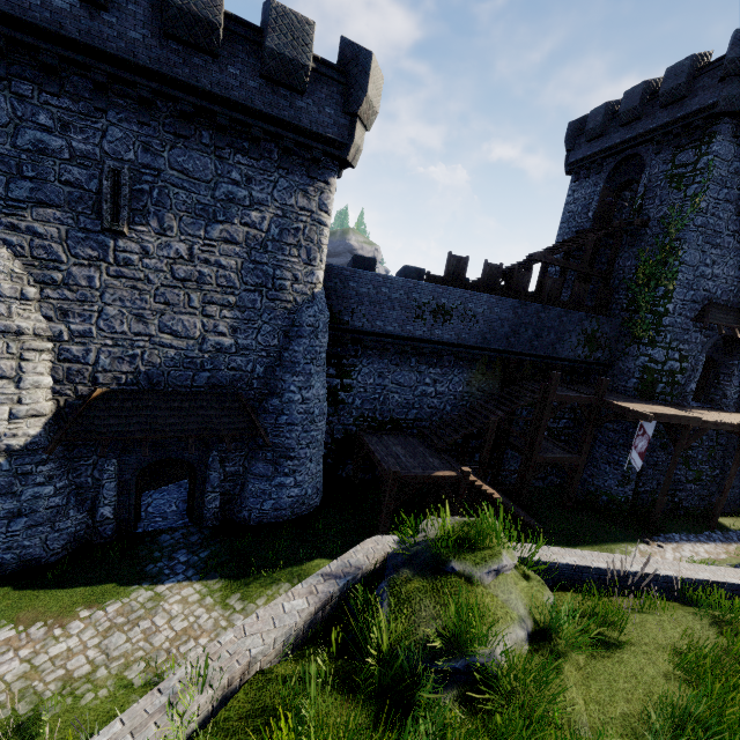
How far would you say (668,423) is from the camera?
18219 mm

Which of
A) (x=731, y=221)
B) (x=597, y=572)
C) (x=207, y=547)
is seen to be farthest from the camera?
(x=731, y=221)

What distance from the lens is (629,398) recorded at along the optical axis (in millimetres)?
19188

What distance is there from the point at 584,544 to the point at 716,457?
475 inches

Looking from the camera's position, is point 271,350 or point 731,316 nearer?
point 271,350

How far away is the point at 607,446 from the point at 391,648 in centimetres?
1938

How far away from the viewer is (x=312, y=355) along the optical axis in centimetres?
1415

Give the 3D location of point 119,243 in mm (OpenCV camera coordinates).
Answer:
(-7363, -3724, 10883)

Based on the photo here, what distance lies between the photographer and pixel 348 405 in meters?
17.8

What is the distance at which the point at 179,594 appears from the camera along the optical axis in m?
10.9

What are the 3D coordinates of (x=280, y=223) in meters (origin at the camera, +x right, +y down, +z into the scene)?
(-3.10, -5.06, 12.79)

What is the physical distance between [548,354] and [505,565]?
54.4 ft

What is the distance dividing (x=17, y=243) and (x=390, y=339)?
42.1ft

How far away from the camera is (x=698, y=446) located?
2098 centimetres

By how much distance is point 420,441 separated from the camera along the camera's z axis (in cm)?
1677

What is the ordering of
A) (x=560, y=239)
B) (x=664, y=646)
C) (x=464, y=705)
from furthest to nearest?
(x=560, y=239), (x=664, y=646), (x=464, y=705)

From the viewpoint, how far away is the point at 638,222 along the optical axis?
66.1 ft

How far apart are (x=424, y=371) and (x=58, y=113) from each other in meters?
15.6

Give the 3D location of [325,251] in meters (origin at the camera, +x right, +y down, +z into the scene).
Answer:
(-1.67, -4.44, 13.86)

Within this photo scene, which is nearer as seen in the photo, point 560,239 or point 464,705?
point 464,705

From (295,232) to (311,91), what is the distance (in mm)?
4290

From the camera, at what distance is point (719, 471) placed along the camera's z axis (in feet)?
70.8
